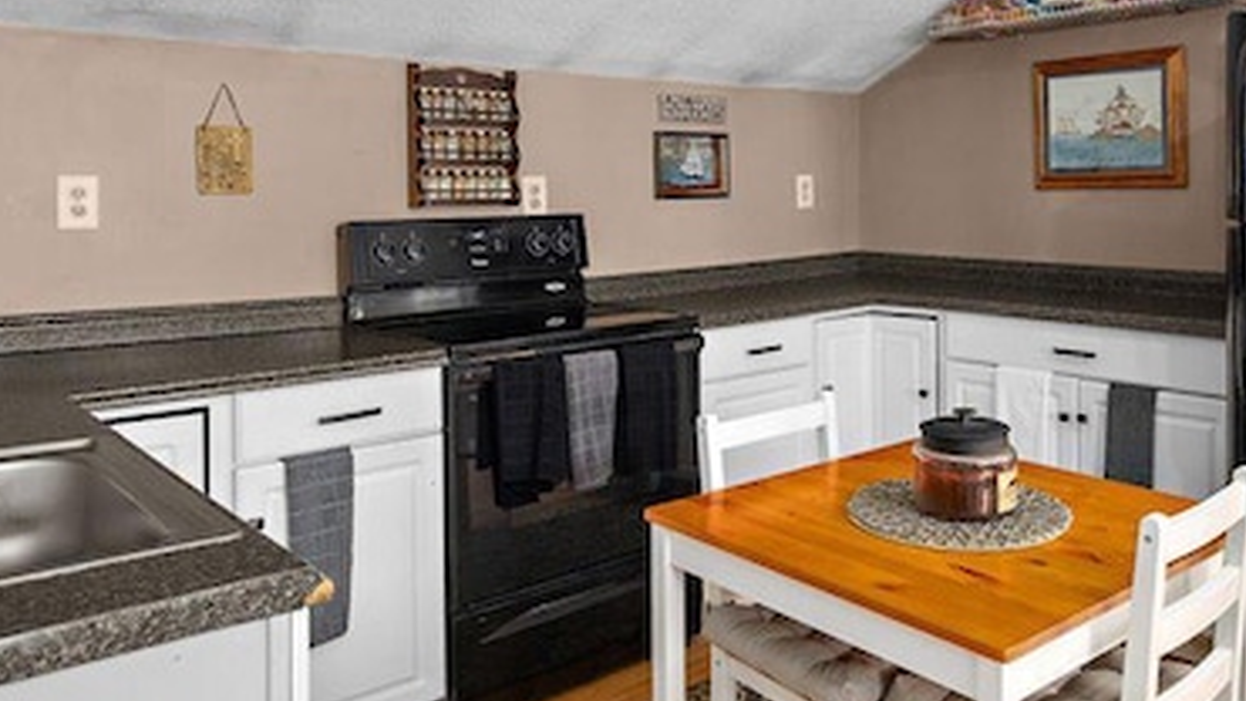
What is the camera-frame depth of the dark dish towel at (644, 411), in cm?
286.3
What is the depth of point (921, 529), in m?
1.727
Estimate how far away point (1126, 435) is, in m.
2.949
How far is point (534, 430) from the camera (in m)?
2.621
